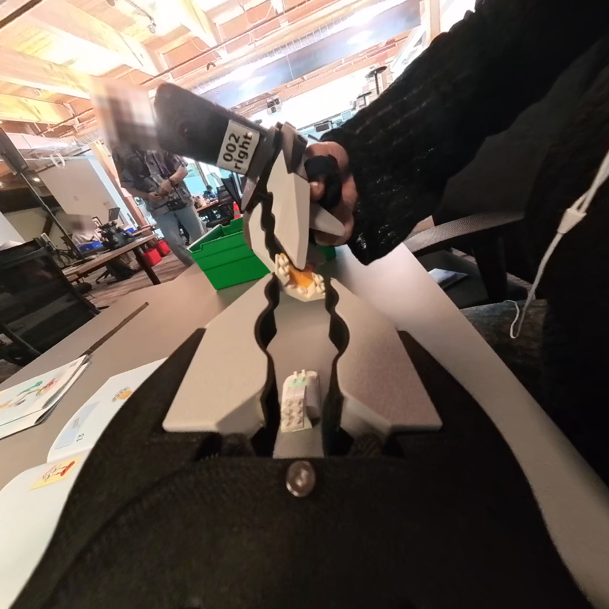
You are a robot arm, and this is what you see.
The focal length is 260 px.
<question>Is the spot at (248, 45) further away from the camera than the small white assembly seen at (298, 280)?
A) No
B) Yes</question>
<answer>B)</answer>
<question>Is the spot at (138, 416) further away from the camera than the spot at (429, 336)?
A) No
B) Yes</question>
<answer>A)</answer>
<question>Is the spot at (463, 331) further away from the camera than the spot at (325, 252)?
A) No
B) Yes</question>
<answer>A)</answer>
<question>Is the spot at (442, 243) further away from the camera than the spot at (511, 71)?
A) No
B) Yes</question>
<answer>B)</answer>
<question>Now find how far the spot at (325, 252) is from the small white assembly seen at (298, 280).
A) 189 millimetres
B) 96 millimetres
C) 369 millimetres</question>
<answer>C)</answer>
